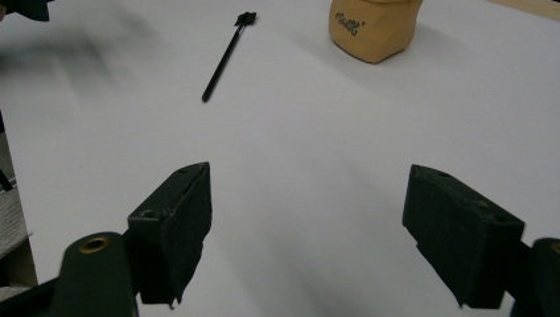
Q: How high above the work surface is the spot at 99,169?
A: 0.0 inches
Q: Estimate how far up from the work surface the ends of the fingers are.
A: 3.0 inches
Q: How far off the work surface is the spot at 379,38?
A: 0.9 inches
